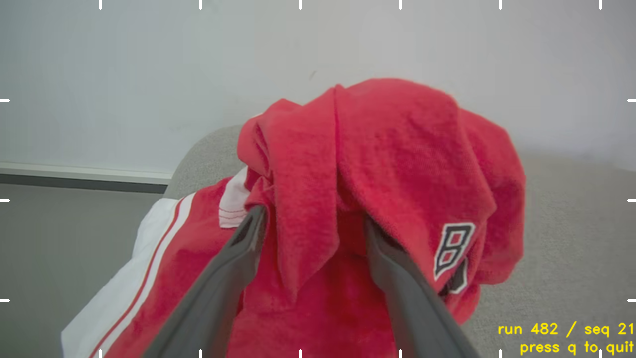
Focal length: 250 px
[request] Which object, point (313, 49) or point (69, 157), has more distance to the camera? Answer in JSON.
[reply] {"value": "point (69, 157)"}
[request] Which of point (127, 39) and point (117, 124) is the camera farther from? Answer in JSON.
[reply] {"value": "point (117, 124)"}
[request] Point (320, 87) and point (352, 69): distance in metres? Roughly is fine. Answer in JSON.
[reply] {"value_m": 0.05}
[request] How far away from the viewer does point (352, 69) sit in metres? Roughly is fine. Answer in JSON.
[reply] {"value_m": 0.35}
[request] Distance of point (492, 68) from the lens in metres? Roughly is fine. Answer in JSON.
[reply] {"value_m": 0.34}
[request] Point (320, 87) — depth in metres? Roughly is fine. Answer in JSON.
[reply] {"value_m": 0.37}
